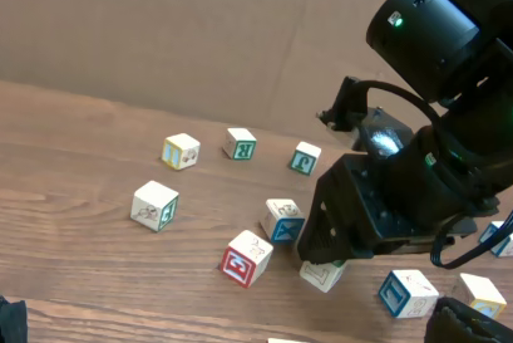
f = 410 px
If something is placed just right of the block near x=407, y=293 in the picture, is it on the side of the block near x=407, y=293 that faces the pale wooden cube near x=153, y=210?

no

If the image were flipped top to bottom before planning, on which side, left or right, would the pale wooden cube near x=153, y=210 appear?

left

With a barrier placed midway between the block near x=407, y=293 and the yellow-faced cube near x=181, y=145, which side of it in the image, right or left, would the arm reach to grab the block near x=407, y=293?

right

